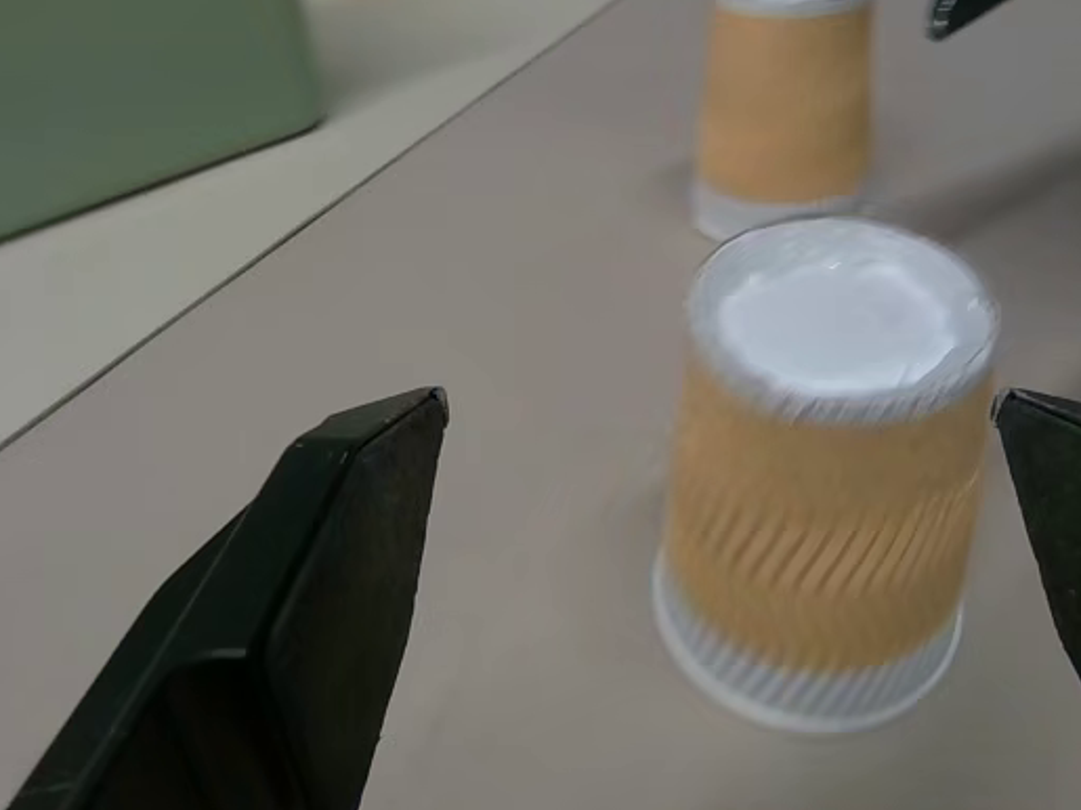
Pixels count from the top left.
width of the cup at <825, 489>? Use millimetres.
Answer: about 63 millimetres
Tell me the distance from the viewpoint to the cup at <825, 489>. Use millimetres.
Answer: about 151 millimetres
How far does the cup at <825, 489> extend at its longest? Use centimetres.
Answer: about 11.2 centimetres
